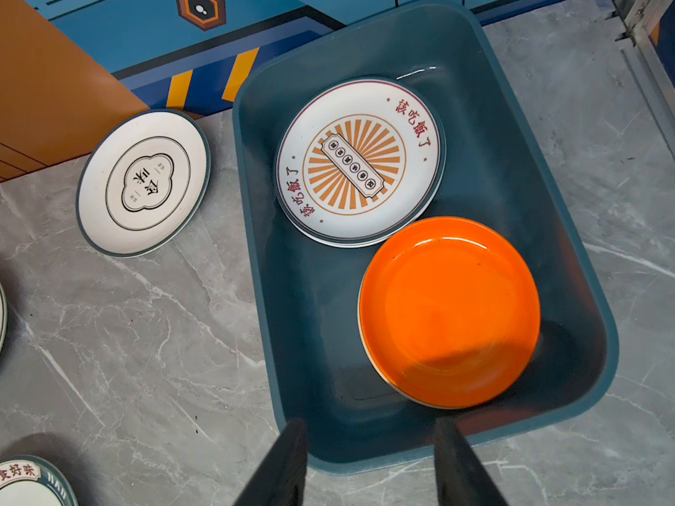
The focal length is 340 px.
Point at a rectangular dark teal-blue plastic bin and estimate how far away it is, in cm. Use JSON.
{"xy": [368, 430], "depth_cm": 29.1}
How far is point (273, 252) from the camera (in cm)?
32.0
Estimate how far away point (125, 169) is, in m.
0.431
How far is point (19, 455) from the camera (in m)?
0.364
